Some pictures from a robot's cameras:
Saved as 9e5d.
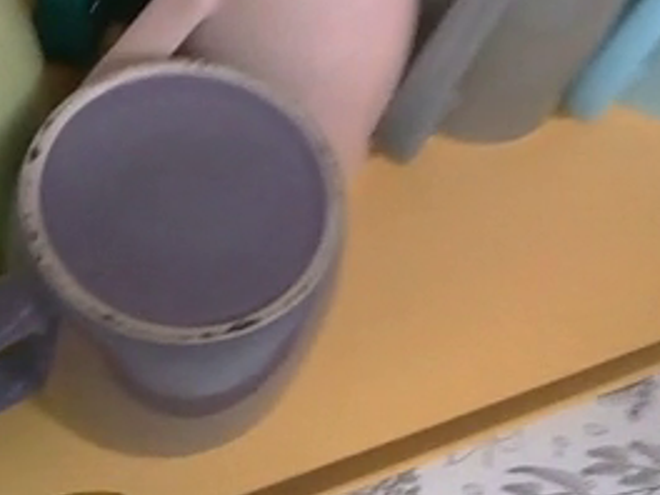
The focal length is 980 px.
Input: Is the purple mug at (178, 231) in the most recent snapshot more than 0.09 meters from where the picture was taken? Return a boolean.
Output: true
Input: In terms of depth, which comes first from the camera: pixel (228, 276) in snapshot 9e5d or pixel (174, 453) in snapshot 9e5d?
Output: pixel (228, 276) in snapshot 9e5d
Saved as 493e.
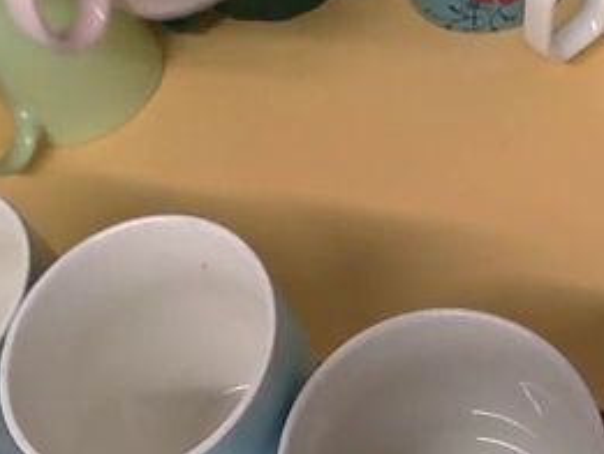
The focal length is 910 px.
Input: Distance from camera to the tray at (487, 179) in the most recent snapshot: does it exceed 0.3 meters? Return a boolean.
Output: true
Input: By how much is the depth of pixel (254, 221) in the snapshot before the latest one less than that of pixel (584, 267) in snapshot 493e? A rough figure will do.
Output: 0.11 meters
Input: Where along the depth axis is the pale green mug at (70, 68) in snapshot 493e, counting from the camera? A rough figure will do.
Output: 0.41 meters
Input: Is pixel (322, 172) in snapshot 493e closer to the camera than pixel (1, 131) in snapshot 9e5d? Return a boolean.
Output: false
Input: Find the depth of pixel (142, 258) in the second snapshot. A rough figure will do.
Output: 0.28 meters
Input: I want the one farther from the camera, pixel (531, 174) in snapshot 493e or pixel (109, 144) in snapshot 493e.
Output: pixel (109, 144) in snapshot 493e
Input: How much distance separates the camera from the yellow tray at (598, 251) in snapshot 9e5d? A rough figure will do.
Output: 0.34 meters
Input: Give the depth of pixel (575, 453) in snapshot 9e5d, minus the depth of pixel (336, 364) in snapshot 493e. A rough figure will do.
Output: 0.07 meters
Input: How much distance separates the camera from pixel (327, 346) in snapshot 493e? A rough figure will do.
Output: 0.35 meters
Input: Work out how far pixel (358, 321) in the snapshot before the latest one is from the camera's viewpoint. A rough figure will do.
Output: 0.32 meters
